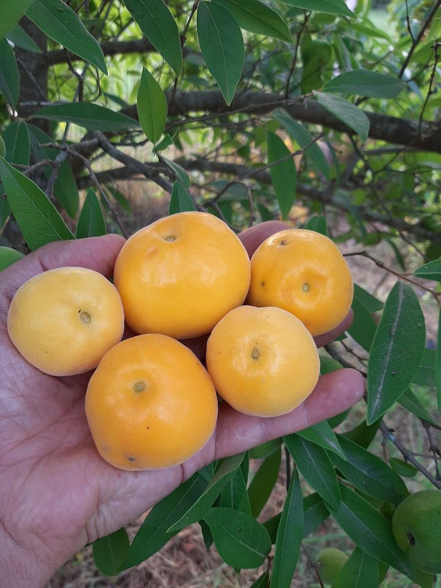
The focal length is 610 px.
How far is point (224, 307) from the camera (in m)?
0.292
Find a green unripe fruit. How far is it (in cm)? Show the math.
Position in the image: (331, 563)
Edge pixels: (326, 582), (334, 548)
Apparent span = √((334 - 326)² + (582 - 548)²) = 35 px
True span ≈ 2.2 cm
Distance from the camera = focal length × true span / apparent span = 610 × 2.2 / 35 = 38.3 cm
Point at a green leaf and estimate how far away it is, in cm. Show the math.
Position in the image: (394, 350)
Edge pixels: (370, 424), (410, 288)
Apparent span = √((410 - 370)² + (424 - 288)²) = 142 px
True span ≈ 6.5 cm
Distance from the camera = focal length × true span / apparent span = 610 × 6.5 / 142 = 27.9 cm
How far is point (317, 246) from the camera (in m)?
0.303
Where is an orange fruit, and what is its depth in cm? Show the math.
Position in the image: (181, 275)
Edge pixels: (124, 305), (241, 244)
Apparent span = √((241 - 124)² + (305 - 244)²) = 132 px
True span ≈ 6.2 cm
Distance from the camera = focal length × true span / apparent span = 610 × 6.2 / 132 = 28.7 cm
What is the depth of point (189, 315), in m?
0.285
